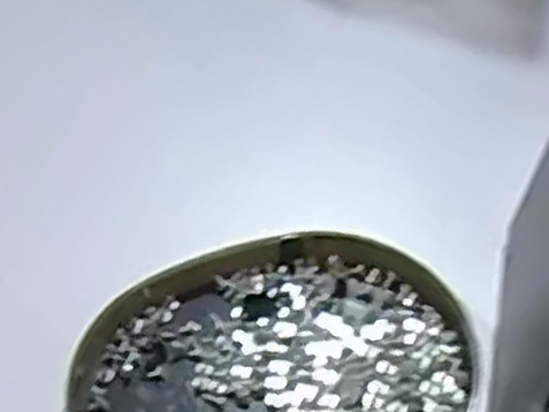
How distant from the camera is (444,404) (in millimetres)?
367

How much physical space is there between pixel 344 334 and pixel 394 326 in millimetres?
21

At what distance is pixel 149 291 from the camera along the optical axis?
383 millimetres

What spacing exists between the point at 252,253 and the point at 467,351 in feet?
0.32

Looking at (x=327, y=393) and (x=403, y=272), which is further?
(x=403, y=272)

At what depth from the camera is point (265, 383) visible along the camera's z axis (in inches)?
14.50

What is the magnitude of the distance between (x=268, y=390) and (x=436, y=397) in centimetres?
6.7

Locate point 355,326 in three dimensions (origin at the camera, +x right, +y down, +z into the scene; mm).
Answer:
(33, 51, 386)

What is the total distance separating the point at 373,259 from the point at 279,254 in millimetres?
42

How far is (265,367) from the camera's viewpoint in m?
0.37

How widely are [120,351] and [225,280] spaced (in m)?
0.06

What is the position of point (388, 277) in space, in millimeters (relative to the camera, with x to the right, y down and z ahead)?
(49, 32, 401)

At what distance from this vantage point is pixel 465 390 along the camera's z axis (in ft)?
1.22

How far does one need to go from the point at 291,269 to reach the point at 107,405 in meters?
0.10

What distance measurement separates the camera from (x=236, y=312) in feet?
1.26

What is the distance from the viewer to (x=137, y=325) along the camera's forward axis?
1.240 feet

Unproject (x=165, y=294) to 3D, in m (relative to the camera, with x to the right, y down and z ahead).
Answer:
(-0.047, 0.038, 0.386)

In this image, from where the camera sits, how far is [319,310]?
390 millimetres

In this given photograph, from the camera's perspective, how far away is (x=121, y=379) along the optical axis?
364 millimetres
